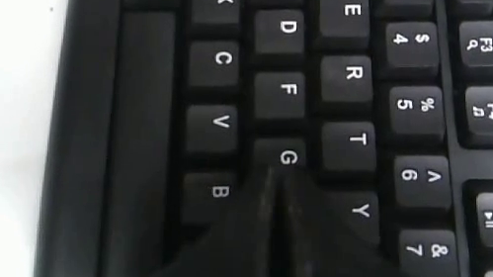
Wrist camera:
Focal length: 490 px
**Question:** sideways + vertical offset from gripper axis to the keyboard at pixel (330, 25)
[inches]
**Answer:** 0.6 inches right, 1.6 inches up

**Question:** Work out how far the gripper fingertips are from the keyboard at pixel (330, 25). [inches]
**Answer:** 2.3 inches

